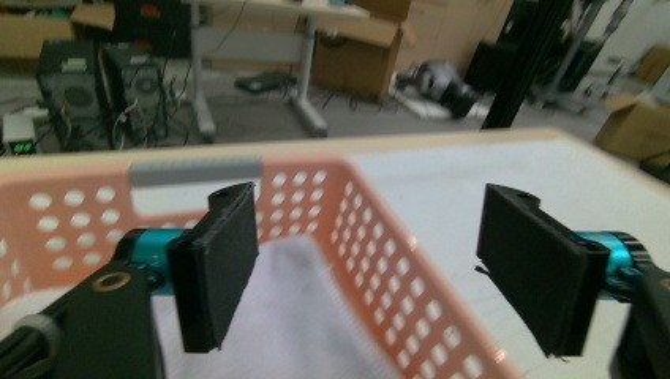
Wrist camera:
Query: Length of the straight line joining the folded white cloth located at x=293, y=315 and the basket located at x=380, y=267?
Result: ~0.2 ft.
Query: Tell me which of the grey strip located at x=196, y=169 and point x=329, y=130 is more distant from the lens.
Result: Point x=329, y=130.
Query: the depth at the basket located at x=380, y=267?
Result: ~0.7 ft.
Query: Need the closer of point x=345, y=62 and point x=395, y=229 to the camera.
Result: Point x=395, y=229.
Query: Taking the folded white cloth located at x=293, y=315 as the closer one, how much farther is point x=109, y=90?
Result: ~3.8 ft.
